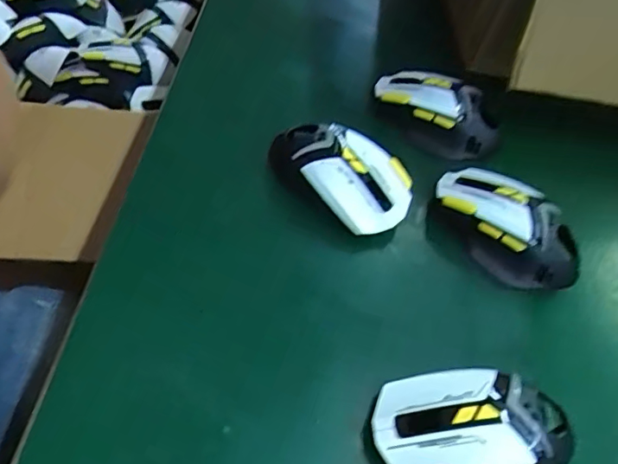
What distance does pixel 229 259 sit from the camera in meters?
0.376

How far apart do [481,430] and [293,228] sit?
0.606 ft

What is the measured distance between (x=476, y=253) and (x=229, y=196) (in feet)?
0.612

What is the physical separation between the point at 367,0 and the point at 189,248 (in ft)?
1.028

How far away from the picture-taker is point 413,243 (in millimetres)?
393

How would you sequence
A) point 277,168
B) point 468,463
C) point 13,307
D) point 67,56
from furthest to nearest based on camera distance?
point 67,56 → point 13,307 → point 277,168 → point 468,463

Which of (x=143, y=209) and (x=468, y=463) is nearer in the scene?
(x=468, y=463)

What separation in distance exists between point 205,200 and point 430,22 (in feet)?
1.396

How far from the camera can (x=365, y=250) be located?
384mm

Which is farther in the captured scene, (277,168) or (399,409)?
(277,168)

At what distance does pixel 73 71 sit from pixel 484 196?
1.728ft

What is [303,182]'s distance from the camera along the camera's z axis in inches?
15.39

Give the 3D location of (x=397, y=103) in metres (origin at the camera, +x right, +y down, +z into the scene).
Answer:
(0.074, -0.108, 0.445)

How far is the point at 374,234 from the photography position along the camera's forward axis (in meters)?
0.382

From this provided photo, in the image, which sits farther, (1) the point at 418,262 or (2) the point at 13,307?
(2) the point at 13,307

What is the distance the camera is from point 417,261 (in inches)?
15.20

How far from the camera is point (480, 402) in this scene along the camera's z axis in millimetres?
287

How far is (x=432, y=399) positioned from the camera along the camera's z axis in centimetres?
29.6

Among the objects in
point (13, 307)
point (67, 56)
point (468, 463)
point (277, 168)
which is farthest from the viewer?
point (67, 56)

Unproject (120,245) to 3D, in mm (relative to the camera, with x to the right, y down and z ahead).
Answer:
(-134, 10, 375)

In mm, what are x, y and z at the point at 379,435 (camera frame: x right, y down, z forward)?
(39, 114, 294)

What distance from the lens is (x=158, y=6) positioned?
2.485 ft

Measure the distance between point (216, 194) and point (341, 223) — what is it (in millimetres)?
97
